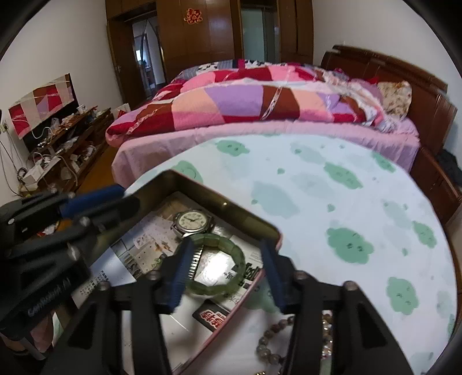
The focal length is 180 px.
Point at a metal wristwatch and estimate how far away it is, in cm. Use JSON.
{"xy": [191, 221], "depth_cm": 18.0}
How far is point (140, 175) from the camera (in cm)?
75.5
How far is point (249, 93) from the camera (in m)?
0.670
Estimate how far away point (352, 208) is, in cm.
19.0
